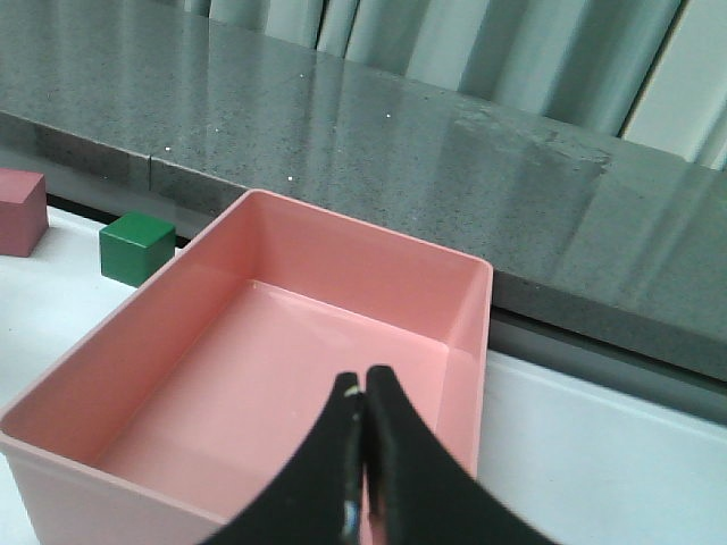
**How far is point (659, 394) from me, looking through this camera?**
54.1 centimeters

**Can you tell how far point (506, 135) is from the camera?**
86.9 centimeters

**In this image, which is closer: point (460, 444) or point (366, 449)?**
point (366, 449)

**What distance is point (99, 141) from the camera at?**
55.4 centimeters

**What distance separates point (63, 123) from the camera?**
56.8 centimeters

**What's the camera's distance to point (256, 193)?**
51.9 centimeters

